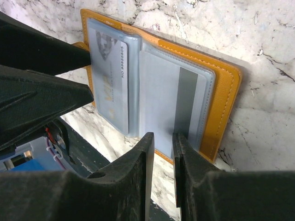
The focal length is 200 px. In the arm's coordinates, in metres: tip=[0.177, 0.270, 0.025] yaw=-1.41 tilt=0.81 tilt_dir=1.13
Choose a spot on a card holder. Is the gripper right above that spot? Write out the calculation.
Card holder: pixel (229, 92)
Spot straight below the gripper: (170, 132)
Error right in the image ≈ 0.042 m
Error up in the image ≈ 0.043 m
Image right, in the arm's axes = (cos(yaw), sin(yaw)) = (cos(-1.41), sin(-1.41)) = (0.160, -0.987)
Image up, in the arm's axes = (-sin(yaw), cos(yaw)) = (0.987, 0.160)
Move = error right × image right + error up × image up = 0.042 × (0.160, -0.987) + 0.043 × (0.987, 0.160) = (0.049, -0.035) m
Target = tip + move = (0.177, 0.270) + (0.049, -0.035) = (0.226, 0.235) m
Length of the move = √(0.049² + (-0.035)²) = 0.060 m
Lined up (within 0.02 m)? 0.060 ≥ 0.02, so no
